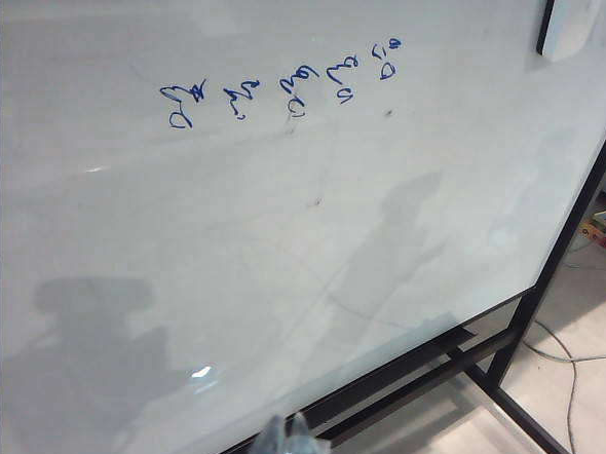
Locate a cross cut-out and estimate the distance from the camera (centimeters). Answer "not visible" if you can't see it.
not visible
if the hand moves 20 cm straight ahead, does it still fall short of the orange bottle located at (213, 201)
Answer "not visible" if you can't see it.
not visible
How far in front of the end effector tip, along its axis, is the writing located at (289, 86)? In centimeters, please. Roughly is fine. Answer in a sentence. Answer "not visible" if you can't see it.
The writing located at (289, 86) is 36 cm ahead.
